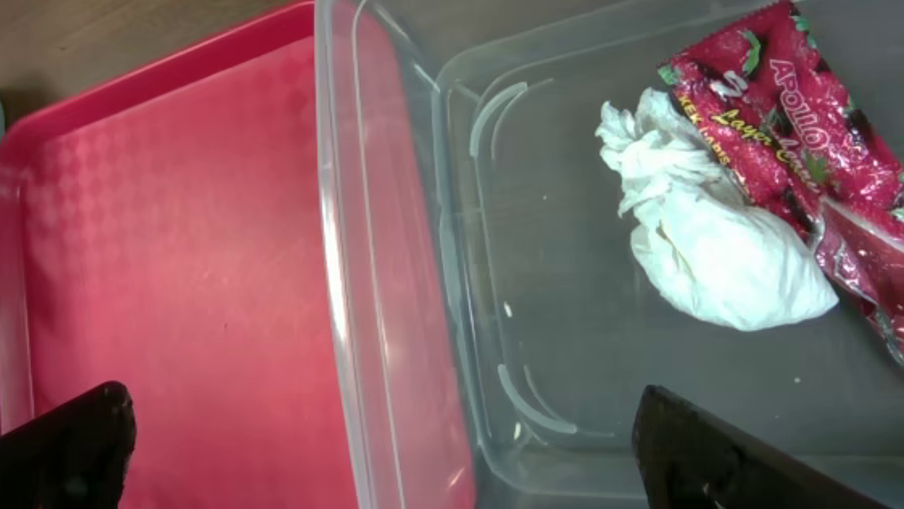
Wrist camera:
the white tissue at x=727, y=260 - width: 1.5 inches
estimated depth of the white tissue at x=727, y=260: 6.2 inches
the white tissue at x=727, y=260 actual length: 3.4 inches
